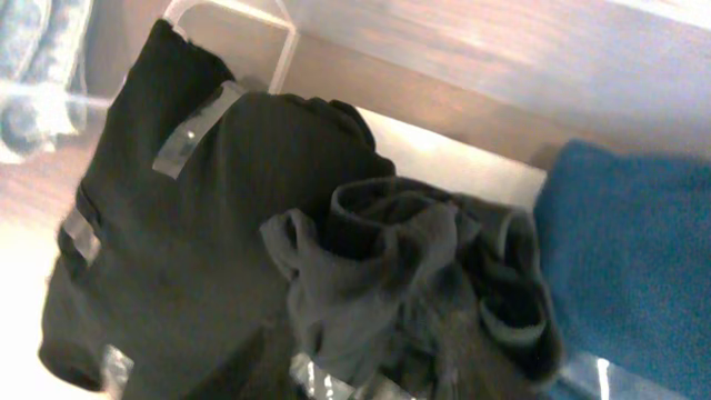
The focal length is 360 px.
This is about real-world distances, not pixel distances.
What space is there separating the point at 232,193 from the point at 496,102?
12.7 cm

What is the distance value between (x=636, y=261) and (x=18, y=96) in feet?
0.981

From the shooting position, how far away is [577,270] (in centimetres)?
12.2

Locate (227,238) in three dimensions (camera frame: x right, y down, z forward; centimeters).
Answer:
(-4.5, 1.4, 12.9)

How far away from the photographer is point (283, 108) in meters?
0.131

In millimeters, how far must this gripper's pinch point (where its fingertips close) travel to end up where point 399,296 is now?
20

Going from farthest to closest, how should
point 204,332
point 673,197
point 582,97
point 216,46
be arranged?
point 216,46
point 582,97
point 204,332
point 673,197

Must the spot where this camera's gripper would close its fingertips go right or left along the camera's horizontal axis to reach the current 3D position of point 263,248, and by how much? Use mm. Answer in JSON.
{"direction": "left", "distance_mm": 31}

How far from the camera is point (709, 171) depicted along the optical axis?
10.6 cm

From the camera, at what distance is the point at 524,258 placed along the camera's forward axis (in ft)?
0.431

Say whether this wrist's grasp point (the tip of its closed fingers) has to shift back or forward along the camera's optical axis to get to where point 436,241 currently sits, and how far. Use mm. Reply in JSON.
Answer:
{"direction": "forward", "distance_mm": 18}

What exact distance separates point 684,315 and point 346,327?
9.8cm

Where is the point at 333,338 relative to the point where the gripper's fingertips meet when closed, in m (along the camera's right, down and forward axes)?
(-0.006, 0.010, 0.020)

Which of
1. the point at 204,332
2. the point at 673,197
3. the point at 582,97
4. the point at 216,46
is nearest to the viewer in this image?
the point at 673,197

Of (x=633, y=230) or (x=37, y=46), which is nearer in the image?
(x=633, y=230)

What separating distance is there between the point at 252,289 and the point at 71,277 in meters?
0.089

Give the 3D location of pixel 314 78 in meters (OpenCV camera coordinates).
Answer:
(-0.020, -0.063, 0.189)

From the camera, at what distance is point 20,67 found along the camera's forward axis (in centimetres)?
19.8

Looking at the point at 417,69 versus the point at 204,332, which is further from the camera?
the point at 417,69

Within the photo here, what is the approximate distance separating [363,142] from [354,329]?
0.065 meters

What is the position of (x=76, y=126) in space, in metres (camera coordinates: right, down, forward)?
(-0.160, -0.042, 0.207)

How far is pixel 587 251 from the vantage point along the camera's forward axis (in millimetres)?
121

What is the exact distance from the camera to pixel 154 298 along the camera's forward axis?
0.141 metres

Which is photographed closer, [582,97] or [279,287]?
[279,287]

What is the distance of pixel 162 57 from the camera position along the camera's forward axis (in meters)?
0.146

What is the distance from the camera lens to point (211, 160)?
13.4 centimetres

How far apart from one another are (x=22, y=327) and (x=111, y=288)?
0.535 ft
